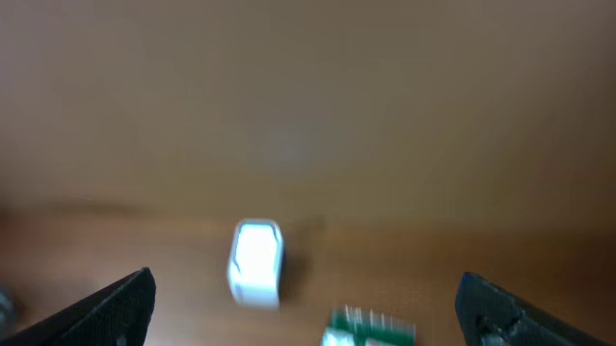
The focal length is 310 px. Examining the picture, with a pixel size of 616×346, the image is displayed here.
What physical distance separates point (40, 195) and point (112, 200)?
0.208m

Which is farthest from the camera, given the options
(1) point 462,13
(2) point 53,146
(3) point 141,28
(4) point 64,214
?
(4) point 64,214

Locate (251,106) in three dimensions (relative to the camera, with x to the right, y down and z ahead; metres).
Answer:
(-0.099, -0.116, 0.545)

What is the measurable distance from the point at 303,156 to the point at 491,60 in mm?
339

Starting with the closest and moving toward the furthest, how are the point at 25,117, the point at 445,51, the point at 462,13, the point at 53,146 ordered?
the point at 462,13
the point at 445,51
the point at 25,117
the point at 53,146

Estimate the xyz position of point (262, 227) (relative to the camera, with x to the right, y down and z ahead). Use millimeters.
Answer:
(-89, 107, 610)

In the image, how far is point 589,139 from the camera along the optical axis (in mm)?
496

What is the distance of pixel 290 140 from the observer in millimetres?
582

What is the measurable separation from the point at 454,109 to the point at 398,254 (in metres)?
0.310

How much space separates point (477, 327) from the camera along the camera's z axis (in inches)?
3.31

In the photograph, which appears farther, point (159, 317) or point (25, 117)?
point (25, 117)

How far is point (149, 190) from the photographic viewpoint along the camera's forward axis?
0.729 meters

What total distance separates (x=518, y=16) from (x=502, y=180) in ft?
0.966

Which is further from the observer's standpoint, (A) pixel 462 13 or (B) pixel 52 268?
(B) pixel 52 268

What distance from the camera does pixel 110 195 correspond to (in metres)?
0.762

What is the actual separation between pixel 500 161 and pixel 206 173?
56.9 centimetres

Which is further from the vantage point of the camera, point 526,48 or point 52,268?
point 52,268

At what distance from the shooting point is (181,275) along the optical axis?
651 mm

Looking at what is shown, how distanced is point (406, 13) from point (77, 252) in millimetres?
840

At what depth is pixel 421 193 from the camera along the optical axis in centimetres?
62.3

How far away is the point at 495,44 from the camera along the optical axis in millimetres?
421

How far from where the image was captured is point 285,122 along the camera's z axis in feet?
1.833

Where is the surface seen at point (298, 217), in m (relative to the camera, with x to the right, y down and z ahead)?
(-0.022, 0.102, 0.720)
